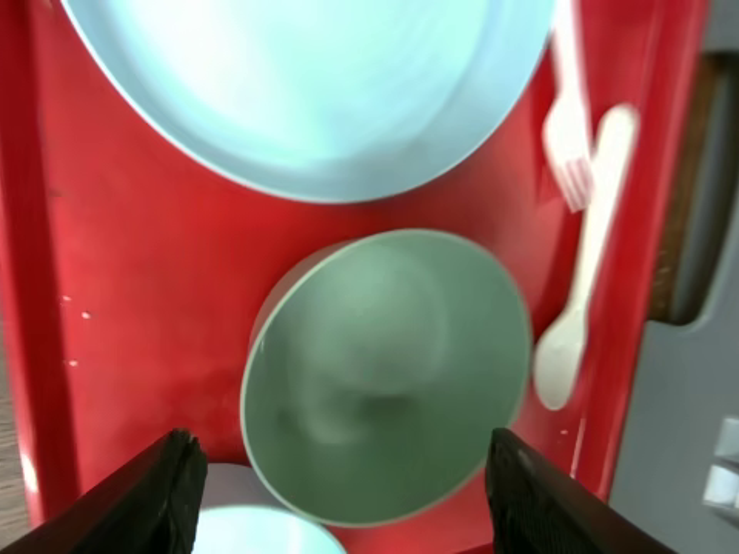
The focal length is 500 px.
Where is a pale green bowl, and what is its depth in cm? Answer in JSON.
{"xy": [387, 374], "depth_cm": 23.8}
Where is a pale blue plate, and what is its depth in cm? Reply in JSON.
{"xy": [300, 77], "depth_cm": 18.9}
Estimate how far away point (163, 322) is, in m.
0.196
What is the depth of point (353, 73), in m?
0.195
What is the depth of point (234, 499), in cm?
18.2
